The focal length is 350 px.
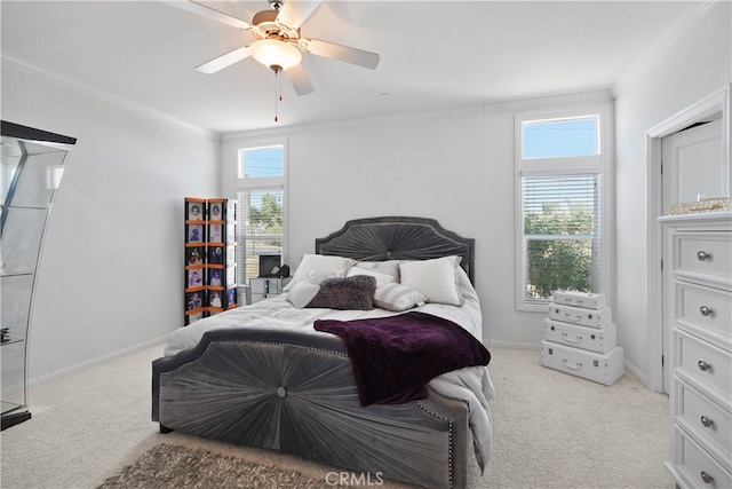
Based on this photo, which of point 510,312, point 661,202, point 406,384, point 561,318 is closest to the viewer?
point 406,384

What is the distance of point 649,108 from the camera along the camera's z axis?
2.84m

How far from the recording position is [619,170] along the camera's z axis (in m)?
3.40

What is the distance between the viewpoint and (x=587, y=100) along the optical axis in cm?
355

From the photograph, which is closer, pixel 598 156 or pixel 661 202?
pixel 661 202

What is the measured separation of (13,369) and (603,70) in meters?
5.22

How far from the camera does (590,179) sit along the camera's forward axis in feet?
11.9

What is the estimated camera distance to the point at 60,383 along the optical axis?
9.81 feet

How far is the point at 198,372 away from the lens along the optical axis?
2064 millimetres

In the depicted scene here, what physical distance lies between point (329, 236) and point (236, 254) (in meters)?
1.44

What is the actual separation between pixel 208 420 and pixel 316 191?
9.94ft

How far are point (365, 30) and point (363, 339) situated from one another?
6.75 feet

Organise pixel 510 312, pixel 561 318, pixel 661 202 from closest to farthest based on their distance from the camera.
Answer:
1. pixel 661 202
2. pixel 561 318
3. pixel 510 312

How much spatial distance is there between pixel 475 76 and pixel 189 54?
2400mm

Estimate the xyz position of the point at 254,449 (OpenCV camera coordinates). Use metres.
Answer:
(-0.65, 1.20, 2.05)

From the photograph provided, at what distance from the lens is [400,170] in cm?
420

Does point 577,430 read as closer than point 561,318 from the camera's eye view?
Yes

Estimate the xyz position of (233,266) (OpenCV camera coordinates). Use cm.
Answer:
(-175, 29, 464)

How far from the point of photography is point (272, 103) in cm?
378

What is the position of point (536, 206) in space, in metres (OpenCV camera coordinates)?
(1.86, -0.41, 3.81)

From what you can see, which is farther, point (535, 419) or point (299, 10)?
point (535, 419)

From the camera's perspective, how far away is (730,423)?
1.29 m

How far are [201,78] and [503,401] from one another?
3702 mm
